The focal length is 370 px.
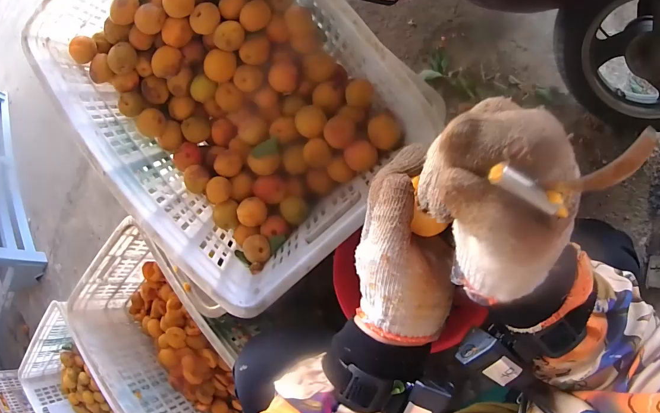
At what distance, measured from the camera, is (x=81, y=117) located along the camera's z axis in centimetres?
40.5

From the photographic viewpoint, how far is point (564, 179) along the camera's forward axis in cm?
13.7

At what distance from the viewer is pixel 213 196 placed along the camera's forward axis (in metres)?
0.56

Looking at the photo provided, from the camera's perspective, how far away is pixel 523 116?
135 millimetres

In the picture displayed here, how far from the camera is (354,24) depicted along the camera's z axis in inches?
14.78

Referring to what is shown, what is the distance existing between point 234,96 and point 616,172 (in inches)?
32.62

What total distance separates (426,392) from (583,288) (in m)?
0.14

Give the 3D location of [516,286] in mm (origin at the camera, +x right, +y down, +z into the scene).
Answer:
(94, 43, 166)

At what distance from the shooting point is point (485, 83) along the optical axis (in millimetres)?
773

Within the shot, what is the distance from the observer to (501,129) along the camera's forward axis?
0.14 m

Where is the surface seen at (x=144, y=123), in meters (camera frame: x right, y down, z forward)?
(-0.310, -0.126, 0.536)

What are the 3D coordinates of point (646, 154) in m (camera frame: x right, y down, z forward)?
(0.779, -0.100, 0.642)

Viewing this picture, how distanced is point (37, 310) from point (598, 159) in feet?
6.83

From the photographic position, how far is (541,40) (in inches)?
29.53

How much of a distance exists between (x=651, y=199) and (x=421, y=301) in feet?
2.73

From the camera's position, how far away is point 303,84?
55.7 cm
